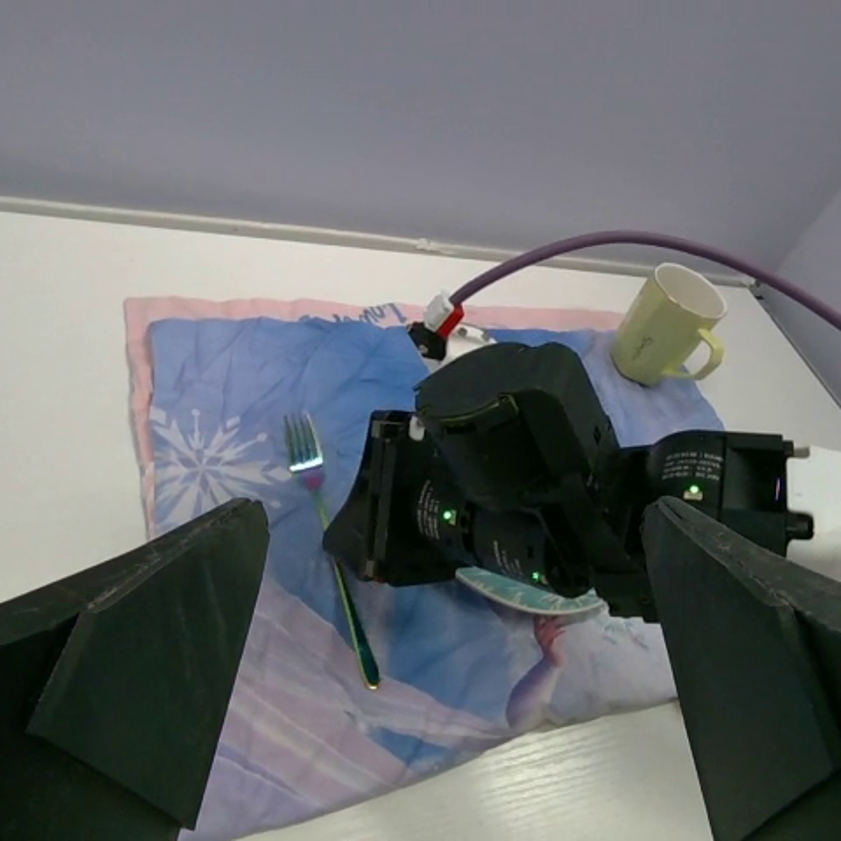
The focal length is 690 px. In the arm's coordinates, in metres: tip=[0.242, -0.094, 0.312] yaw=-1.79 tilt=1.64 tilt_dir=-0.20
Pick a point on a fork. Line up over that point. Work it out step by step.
Fork: at (303, 445)
Where the gripper would land: (275, 831)
Error right in the picture ≈ -0.030 m (measured in the arm's xy plane; from this camera angle, the point appears right of the landing spot)
Error up in the picture ≈ 0.257 m
Picture right, in the arm's axes = (cos(yaw), sin(yaw)) = (cos(-1.79), sin(-1.79)) = (-0.217, -0.976)
Picture up, in the arm's axes = (-sin(yaw), cos(yaw)) = (0.976, -0.217)
Move = error right × picture right + error up × picture up = -0.030 × (-0.217, -0.976) + 0.257 × (0.976, -0.217) = (0.257, -0.026) m
Target = tip + move = (0.242, -0.094) + (0.257, -0.026) = (0.499, -0.120) m
Length of the move = √(0.257² + (-0.026)²) = 0.258 m
Lined up to begin with (within 0.02 m)? 0.258 ≥ 0.02, so no
